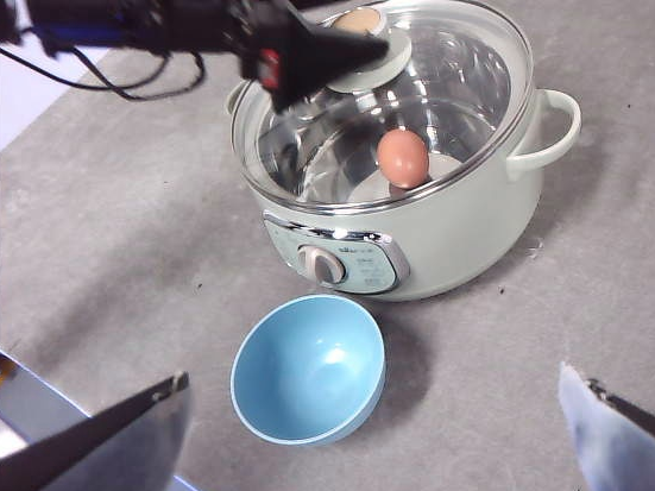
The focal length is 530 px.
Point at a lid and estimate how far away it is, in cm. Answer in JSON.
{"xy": [451, 82], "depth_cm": 46.7}
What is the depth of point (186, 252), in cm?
56.9
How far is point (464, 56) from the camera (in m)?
0.44
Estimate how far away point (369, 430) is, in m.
0.41
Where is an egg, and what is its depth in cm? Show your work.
Location: (401, 153)
Edges: (377, 159), (428, 159)
Apparent size = 428 - 377 = 51 px
Physical size ≈ 4.3 cm
Distance from the camera = focal length × physical size / apparent size = 530 × 4.3 / 51 = 44.7 cm
